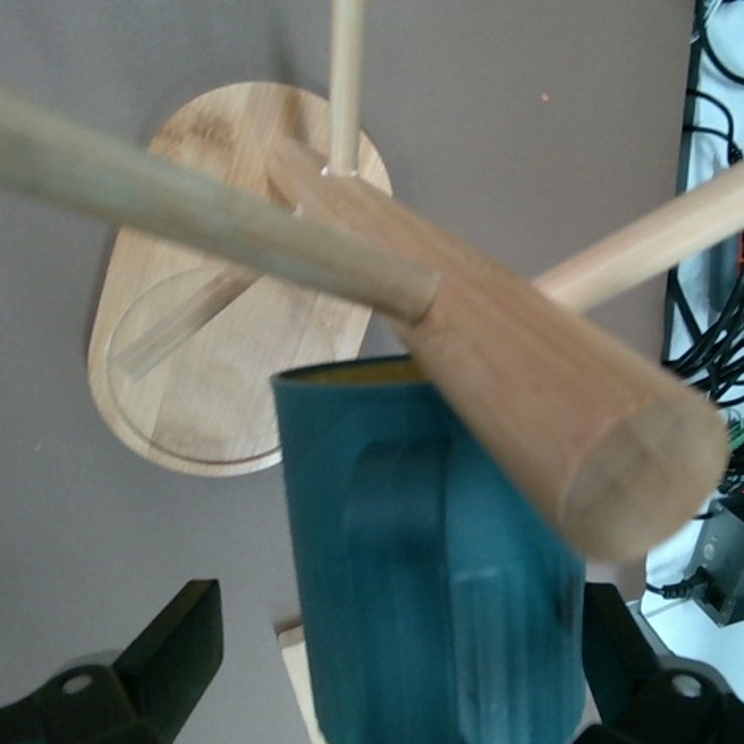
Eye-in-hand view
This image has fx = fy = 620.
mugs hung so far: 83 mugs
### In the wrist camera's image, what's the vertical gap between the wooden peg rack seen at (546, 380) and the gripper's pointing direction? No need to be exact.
up: 7 cm

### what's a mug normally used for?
it's used for drinking things like coffee or tea.

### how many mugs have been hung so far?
83 mugs so far

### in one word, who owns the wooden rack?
unknown

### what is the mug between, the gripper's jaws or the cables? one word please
jaws

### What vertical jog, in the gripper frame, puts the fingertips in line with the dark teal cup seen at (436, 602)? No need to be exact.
up: 3 cm

